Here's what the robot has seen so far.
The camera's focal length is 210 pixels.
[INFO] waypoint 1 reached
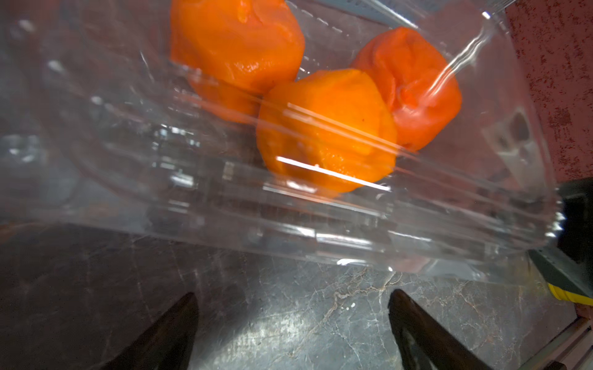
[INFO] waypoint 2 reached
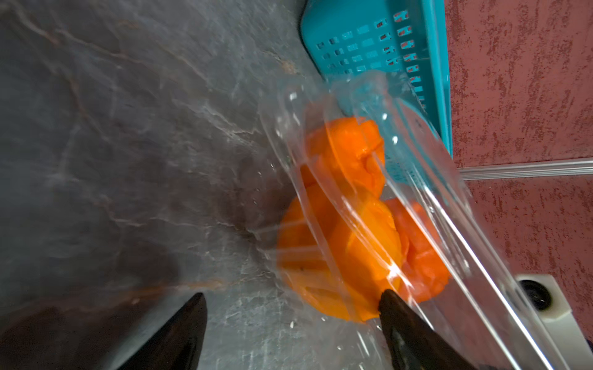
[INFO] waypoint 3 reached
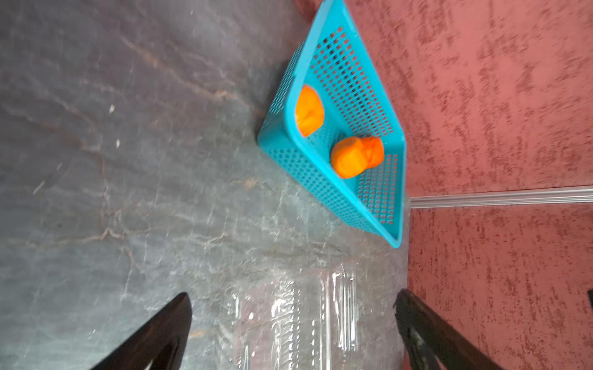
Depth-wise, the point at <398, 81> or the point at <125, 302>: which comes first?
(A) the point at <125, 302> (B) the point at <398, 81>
A
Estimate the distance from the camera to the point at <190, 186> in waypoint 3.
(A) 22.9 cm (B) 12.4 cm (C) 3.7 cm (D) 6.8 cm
A
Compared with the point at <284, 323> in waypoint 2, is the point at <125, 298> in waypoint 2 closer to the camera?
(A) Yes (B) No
A
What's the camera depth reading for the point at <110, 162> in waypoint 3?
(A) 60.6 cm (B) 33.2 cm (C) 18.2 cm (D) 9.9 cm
C
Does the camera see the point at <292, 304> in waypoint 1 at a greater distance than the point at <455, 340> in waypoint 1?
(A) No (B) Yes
B
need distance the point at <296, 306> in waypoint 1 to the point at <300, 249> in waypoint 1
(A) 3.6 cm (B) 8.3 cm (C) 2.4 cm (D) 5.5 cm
A
